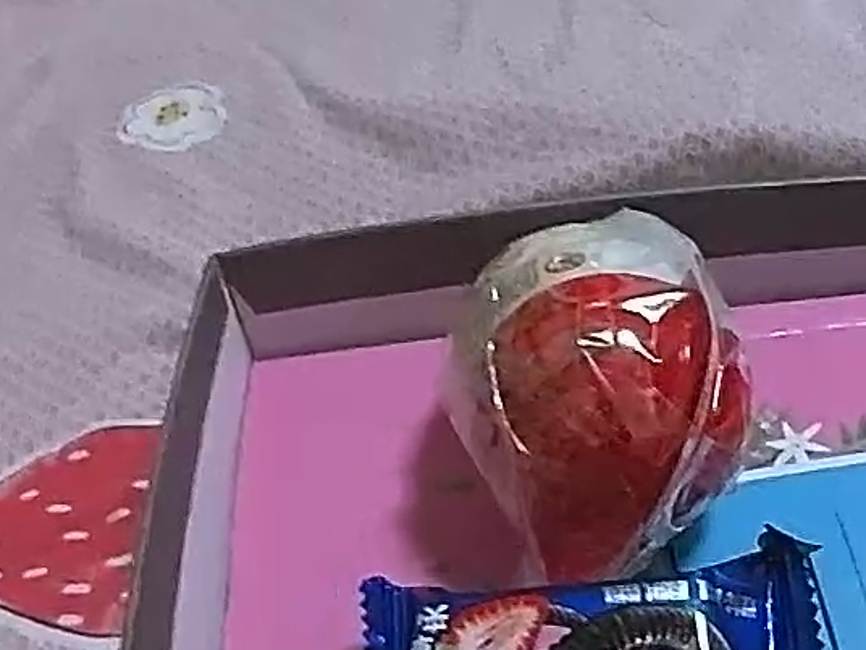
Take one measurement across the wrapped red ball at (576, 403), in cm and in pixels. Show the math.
Physical size ≈ 4.8 cm
Edge pixels: (470, 457), (730, 326)
Size in the image = sqrt((730 - 470)^2 + (457 - 326)^2) = 291 px
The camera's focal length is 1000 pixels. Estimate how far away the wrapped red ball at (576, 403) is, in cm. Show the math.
Distance from the camera = focal length * physical size / size in the image = 1000 * 4.8 / 291 = 16.5 cm
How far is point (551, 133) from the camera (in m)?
0.266
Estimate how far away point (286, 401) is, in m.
0.210
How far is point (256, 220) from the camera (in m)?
0.252
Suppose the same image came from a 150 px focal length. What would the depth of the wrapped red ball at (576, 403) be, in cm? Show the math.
Distance from the camera = focal length * physical size / size in the image = 150 * 4.8 / 291 = 2.5 cm
